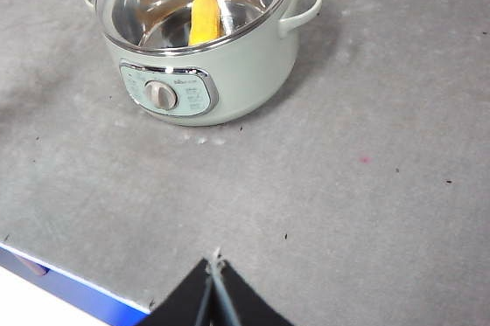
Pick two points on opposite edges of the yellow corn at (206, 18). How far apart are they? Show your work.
Actual size ≈ 3.6 cm
Endpoints: (192, 18), (219, 18)
Size in the image = 219 - 192 = 27 px
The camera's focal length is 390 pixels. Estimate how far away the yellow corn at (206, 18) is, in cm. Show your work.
Depth = focal length * actual size / size in the image = 390 * 3.6 / 27 = 52.0 cm
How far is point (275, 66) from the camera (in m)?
0.473
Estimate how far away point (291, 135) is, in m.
0.499
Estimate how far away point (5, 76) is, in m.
0.663
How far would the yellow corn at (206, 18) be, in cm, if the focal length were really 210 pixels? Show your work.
Depth = focal length * actual size / size in the image = 210 * 3.6 / 27 = 28.0 cm
